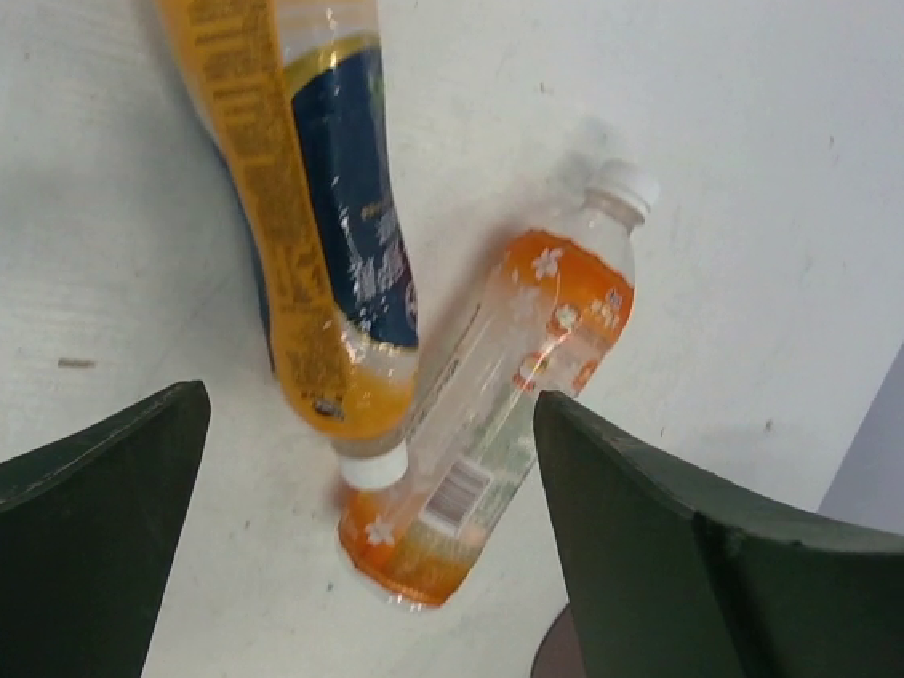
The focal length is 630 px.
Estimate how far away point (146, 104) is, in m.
0.209
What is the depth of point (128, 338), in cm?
23.5
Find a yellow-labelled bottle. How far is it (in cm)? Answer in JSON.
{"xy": [269, 18], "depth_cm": 16.6}
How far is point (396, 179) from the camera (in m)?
0.266
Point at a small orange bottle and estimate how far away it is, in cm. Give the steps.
Position in the image: (557, 301)
Opposite edges: (380, 584), (640, 170)
Span in the image = √((640 − 380)² + (584 − 170)²) = 489 px
True span ≈ 21.5 cm
Depth = focal length × true span ÷ span in the image = 630 × 21.5 ÷ 489 = 27.7 cm
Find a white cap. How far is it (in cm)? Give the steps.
Position in the image: (621, 178)
Opposite edges: (597, 171), (657, 199)
Span in the image = √((657 − 597)² + (199 − 171)²) = 66 px
True span ≈ 2.9 cm
Depth = focal length × true span ÷ span in the image = 630 × 2.9 ÷ 66 = 27.7 cm
